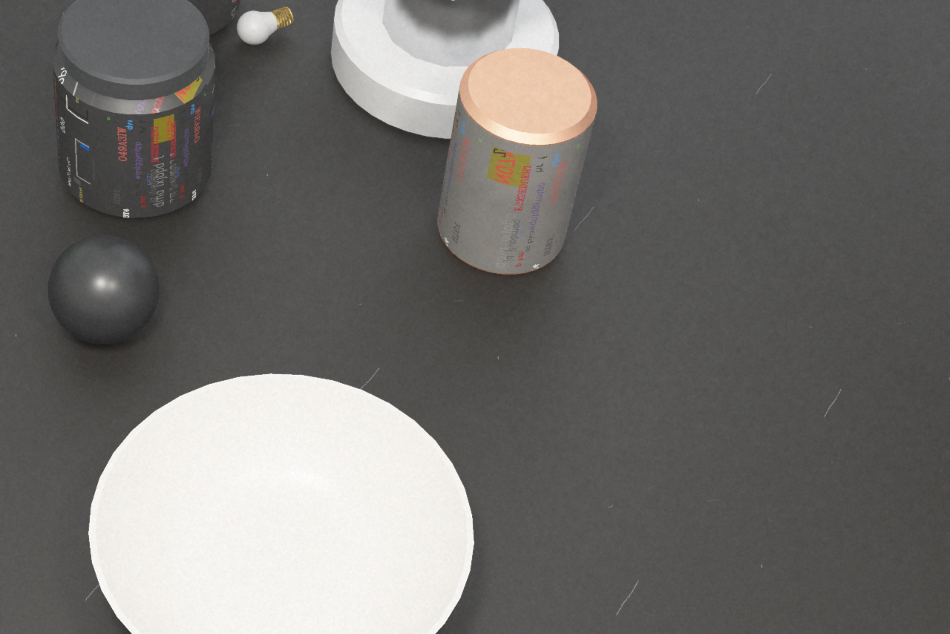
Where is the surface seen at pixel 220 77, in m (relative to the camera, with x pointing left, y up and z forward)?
(0.153, 0.144, 1.109)

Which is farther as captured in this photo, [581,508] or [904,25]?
[904,25]

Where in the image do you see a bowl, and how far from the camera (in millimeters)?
(280,515), 908 millimeters

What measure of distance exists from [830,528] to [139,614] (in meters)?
0.357

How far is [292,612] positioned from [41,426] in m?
0.166

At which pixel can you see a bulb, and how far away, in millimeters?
(262, 24), 1118 millimeters

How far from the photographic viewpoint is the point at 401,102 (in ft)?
3.542

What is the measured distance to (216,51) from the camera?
1.123 metres

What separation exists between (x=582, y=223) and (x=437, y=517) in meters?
0.249

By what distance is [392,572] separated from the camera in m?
0.890

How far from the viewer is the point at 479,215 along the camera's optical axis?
1.001 meters

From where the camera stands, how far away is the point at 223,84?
1.105 meters

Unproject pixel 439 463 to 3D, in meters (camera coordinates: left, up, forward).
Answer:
(0.017, -0.071, 0.893)

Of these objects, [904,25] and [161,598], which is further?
[904,25]

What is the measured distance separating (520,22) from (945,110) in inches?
11.11

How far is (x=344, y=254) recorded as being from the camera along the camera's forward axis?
103.0 centimetres

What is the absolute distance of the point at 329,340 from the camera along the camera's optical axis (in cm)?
98.9

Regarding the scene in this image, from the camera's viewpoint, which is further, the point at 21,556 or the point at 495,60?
the point at 495,60

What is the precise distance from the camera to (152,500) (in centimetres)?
88.5
